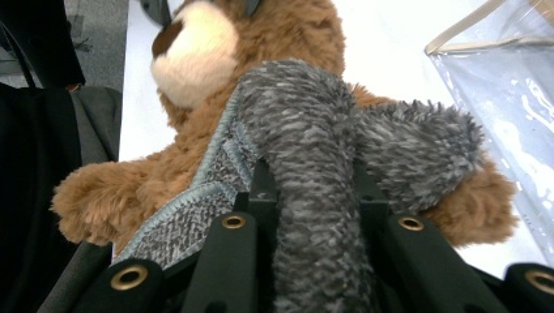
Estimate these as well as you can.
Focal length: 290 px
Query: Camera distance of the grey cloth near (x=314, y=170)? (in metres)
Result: Looks like 0.076 metres.
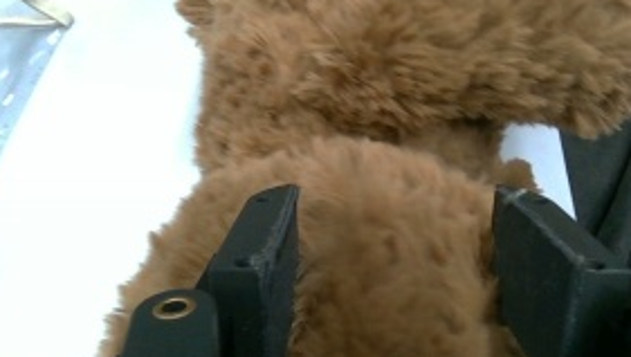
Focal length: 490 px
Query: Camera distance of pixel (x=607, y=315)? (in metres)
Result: Looks like 0.066 metres.
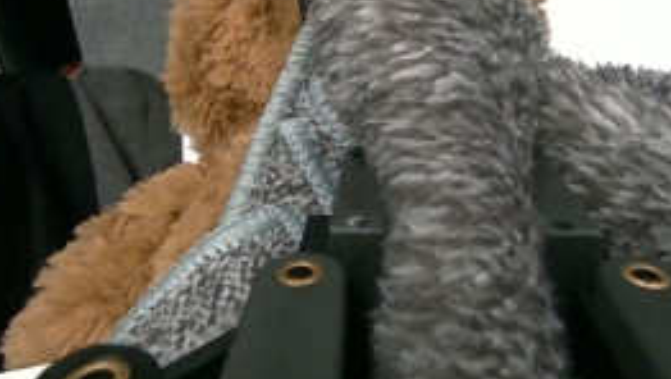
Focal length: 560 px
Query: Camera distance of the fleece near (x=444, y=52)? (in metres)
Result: Looks like 0.083 metres.
